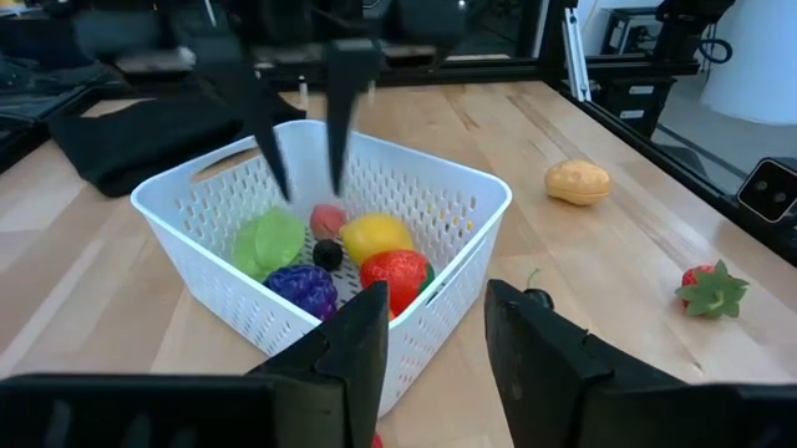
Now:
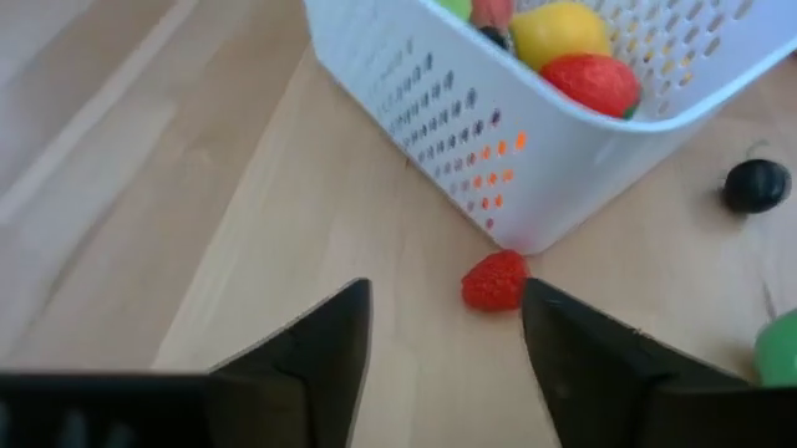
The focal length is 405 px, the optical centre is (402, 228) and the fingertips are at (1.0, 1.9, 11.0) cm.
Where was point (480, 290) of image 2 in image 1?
out of view
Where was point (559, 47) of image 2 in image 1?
[373, 247]
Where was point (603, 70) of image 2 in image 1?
[397, 263]
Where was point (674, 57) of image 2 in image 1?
[456, 213]
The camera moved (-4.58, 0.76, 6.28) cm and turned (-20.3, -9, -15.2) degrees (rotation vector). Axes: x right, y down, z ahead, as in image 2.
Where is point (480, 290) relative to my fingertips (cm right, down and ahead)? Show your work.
Same point in image 1: out of view, so can't triangulate
Depth ≈ 15.3 cm
Right of the camera = (x - centre x) * depth / focal length = (480 - 402) * 15.3 / 405 = 2.9 cm
Down from the camera = (y - centre y) * depth / focal length = (290 - 228) * 15.3 / 405 = 2.3 cm
Offset = (right, down, depth) - fingertips = (2.9, 2.3, 15.3) - (1.0, 1.9, 11.0) = (1.9, 0.4, 4.3) cm
Would the fingertips close on that exact spot? no
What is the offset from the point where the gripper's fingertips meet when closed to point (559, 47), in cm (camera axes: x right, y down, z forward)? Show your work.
Same point in image 1: (373, 247)
Lens distortion: small
Without the rotation = (373, 247) rotated by (20.3, 9, 15.2) degrees = (452, 101)
Parallax in x = 452 - 559 = -107 px
Pixels from centre = 452 - 402 = 50 px
Depth = (focal length * move right - pixels from centre * move ahead) / parallax = (405 * (-4.58) - 50 * 6.28) / (-107) = (-1854.9 - 314) / (-107) = -2168.9 / (-107) = 20.3 cm
Right of the camera = (x - centre x) * depth / focal length = (559 - 402) * 20.3 / 405 = 7.9 cm
Down from the camera = (y - centre y) * depth / focal length = (47 - 228) * 20.3 / 405 = -9.1 cm
Offset = (right, down, depth) - fingertips = (7.9, -9.1, 20.3) - (1.0, 1.9, 11.0) = (6.9, -11.0, 9.3) cm
Would the fingertips close on that exact spot? no
